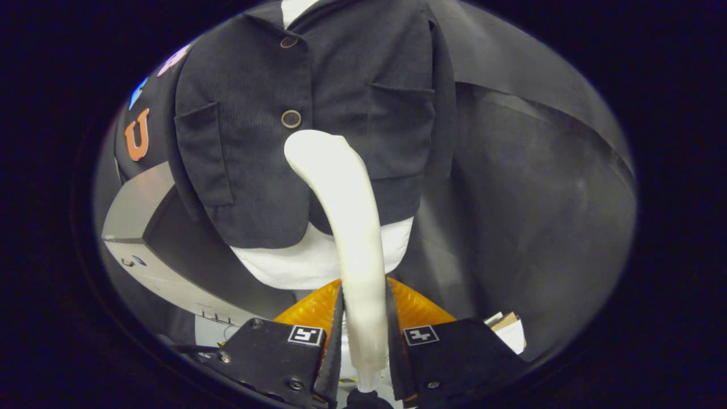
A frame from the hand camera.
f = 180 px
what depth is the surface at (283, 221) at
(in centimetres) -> 22.6 cm
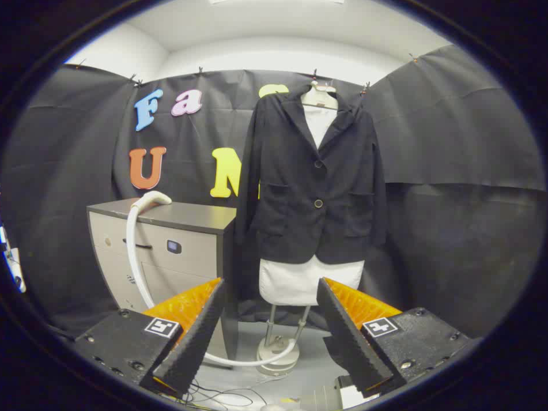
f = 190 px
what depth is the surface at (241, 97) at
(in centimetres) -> 90.3 cm
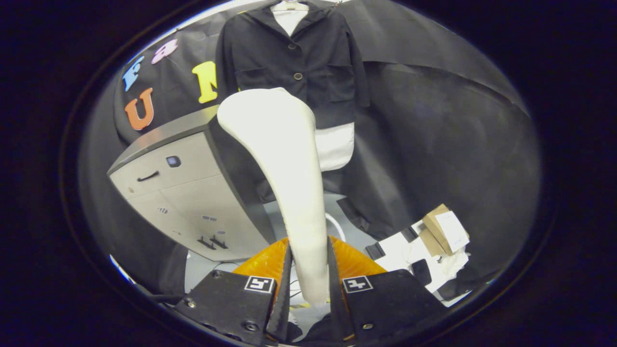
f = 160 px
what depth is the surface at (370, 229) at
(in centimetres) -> 114.3 cm
